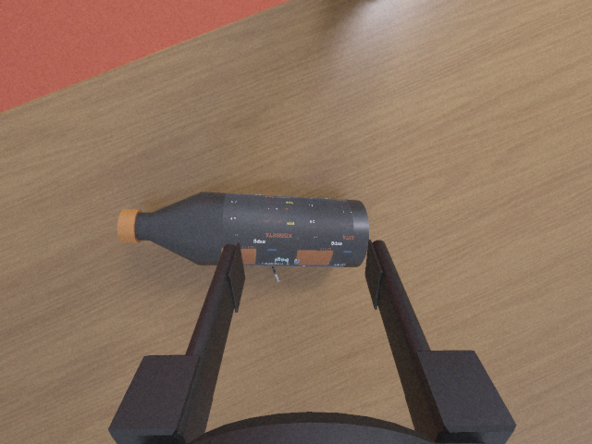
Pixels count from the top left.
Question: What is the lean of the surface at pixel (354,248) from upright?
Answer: Around 83°.

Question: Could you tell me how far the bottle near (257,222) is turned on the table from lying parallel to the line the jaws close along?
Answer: Around 7°.

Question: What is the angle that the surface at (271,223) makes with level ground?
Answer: Around 28°.

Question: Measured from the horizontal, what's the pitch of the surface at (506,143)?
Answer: Around 0°.

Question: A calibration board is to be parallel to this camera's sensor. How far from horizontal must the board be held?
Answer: Around 18°.

